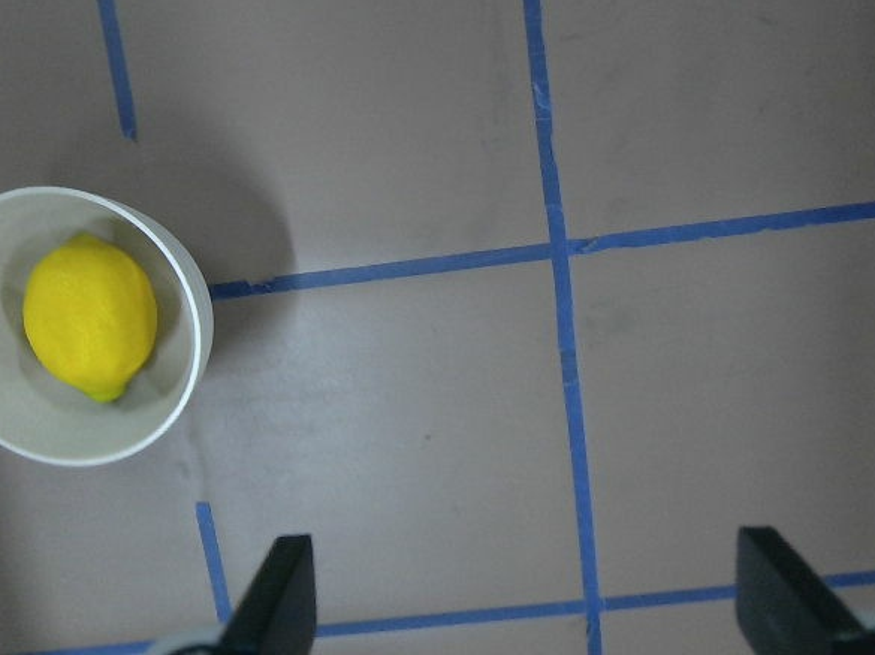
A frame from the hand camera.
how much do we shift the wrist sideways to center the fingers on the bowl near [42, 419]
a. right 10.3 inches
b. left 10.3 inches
b. left 10.3 inches
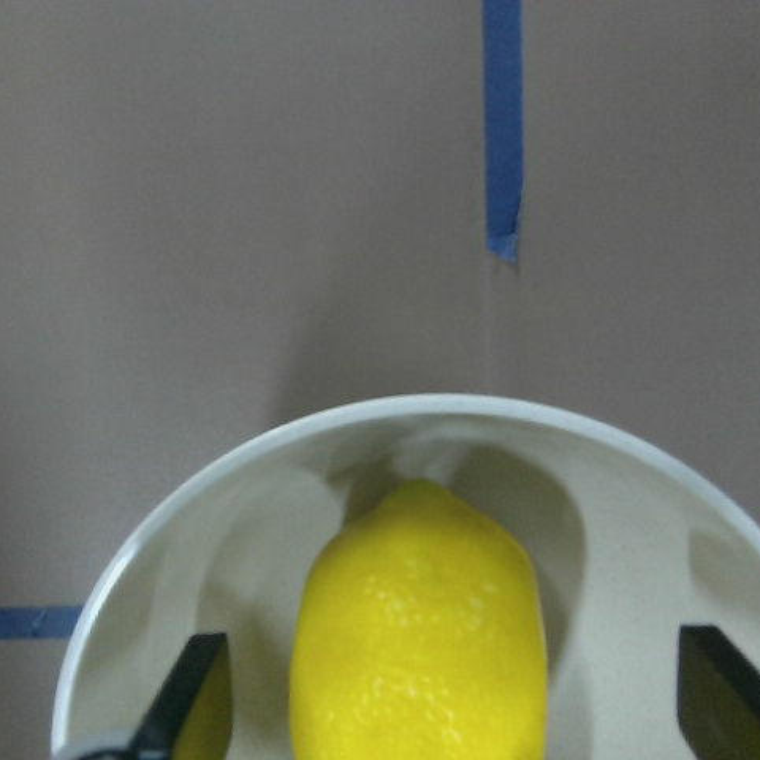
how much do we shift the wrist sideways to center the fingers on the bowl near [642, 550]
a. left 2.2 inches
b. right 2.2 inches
b. right 2.2 inches
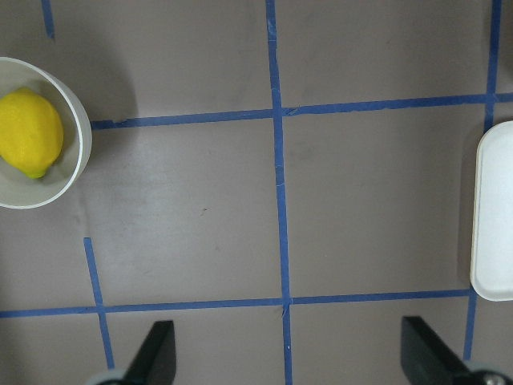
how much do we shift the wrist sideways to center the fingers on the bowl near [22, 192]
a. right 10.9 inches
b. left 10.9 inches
b. left 10.9 inches
